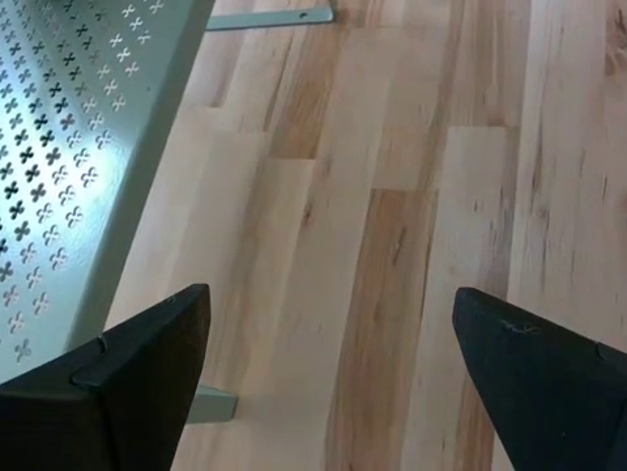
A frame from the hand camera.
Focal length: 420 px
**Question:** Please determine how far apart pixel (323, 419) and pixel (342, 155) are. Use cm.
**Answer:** About 17.5 cm

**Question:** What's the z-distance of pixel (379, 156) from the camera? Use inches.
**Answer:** About 11.6 in

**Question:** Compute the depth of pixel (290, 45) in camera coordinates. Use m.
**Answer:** About 0.355 m

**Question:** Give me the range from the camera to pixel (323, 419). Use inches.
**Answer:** About 9.7 in

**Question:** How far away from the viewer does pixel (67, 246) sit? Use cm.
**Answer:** About 14.4 cm

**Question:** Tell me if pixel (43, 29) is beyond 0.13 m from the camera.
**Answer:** Yes

